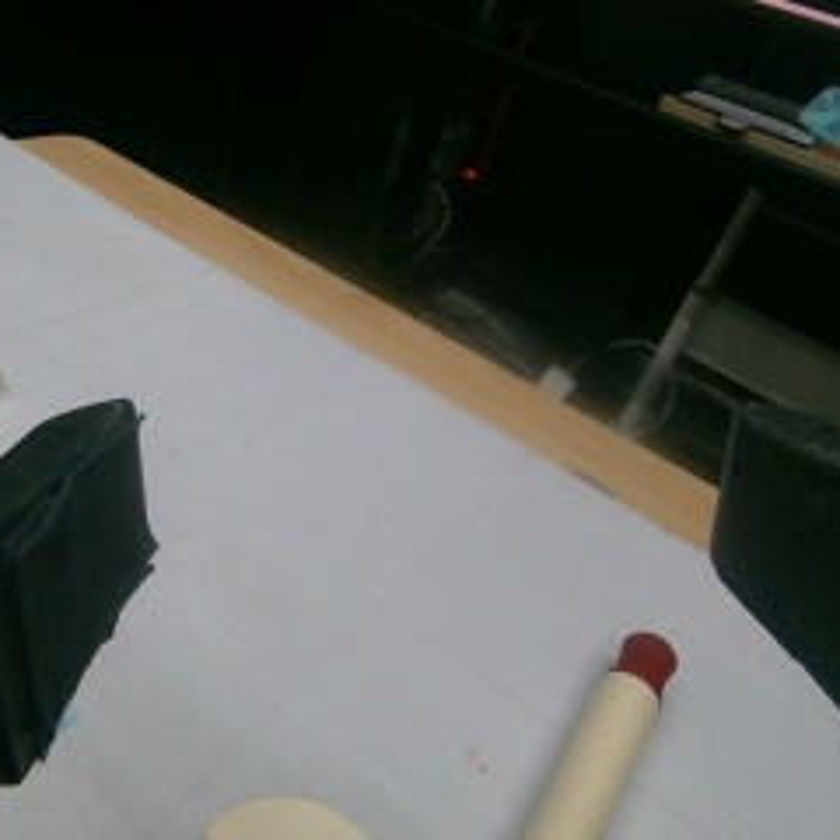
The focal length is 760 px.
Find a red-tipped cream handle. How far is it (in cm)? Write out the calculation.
Pixel: (603, 743)
Opposite edges: (580, 731), (634, 757)
Size in pixels = √((634 - 580)² + (757 - 731)²) = 60 px
Real size ≈ 1.9 cm
Depth = focal length · real size / size in pixels = 760 · 1.9 / 60 = 24.1 cm
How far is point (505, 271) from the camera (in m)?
2.00
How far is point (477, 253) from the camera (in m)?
2.07
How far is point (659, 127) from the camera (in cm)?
99.2
